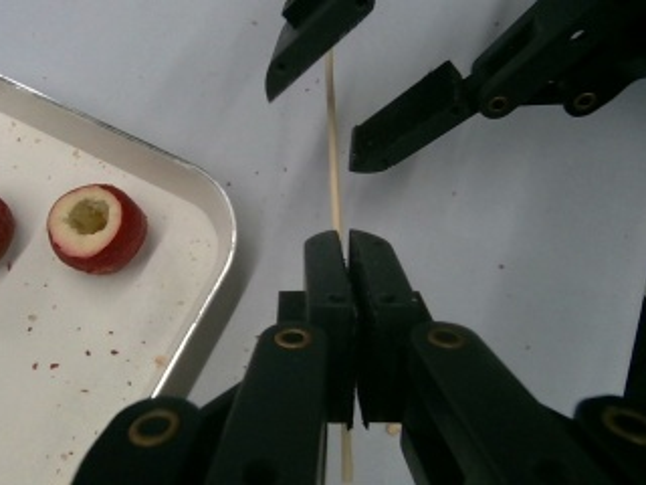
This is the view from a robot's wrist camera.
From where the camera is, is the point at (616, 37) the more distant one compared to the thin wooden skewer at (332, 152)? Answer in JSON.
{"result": false}
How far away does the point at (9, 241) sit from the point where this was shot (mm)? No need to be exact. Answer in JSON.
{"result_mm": 150}
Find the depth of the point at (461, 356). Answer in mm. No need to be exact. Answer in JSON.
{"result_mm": 66}
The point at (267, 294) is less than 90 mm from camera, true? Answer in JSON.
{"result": false}
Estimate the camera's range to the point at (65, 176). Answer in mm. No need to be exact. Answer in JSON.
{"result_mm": 165}
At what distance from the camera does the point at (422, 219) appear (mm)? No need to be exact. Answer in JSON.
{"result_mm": 172}
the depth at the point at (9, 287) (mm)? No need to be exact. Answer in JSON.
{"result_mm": 149}
